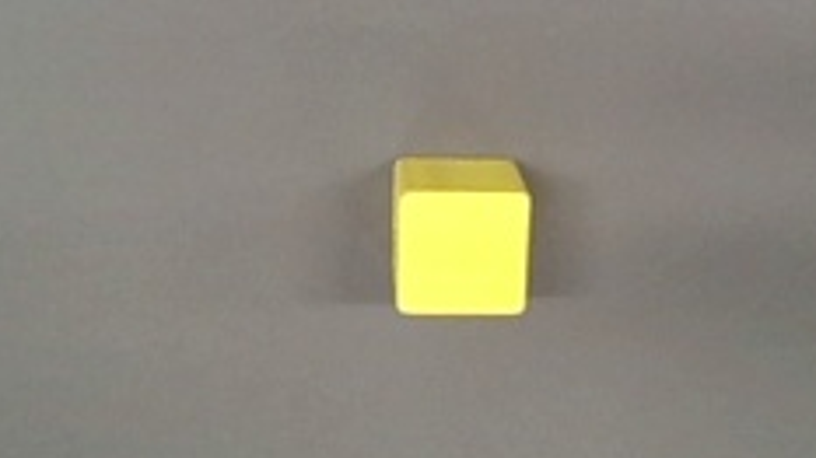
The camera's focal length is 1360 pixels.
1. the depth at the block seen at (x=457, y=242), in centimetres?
About 51.6 cm.
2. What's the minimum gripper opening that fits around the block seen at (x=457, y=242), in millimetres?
About 53 mm.
